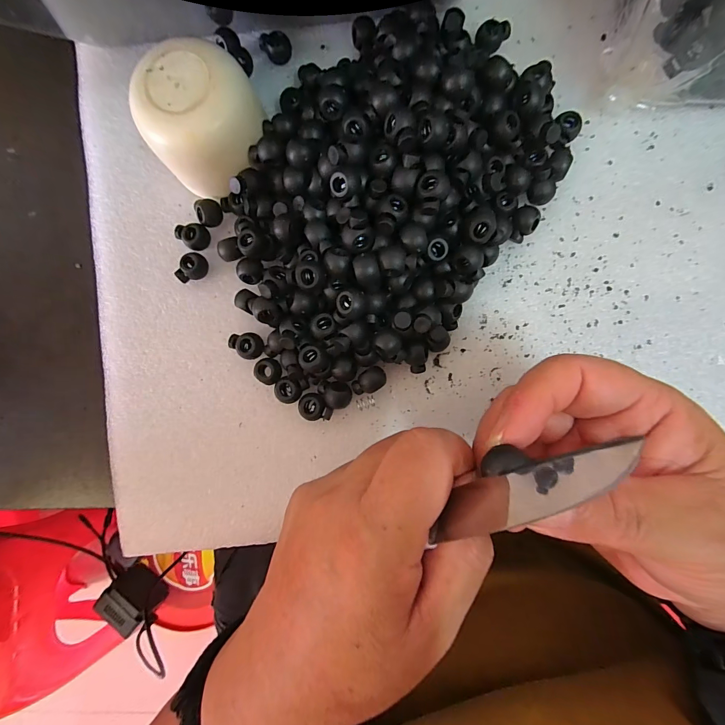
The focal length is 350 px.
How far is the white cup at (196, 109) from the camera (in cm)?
19.6
